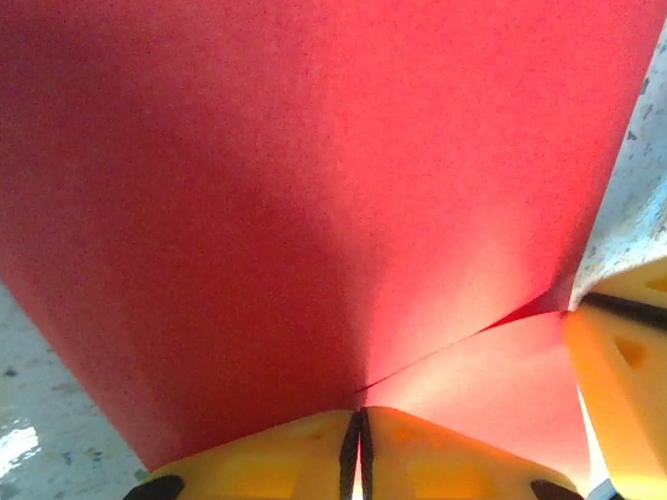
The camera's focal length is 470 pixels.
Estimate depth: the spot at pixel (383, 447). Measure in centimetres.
6.9 centimetres
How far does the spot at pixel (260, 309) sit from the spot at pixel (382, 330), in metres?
0.025 metres
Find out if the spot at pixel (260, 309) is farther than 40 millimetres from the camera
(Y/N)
Y
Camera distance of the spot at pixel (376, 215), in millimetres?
67 millimetres
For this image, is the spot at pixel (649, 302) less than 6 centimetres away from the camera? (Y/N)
N
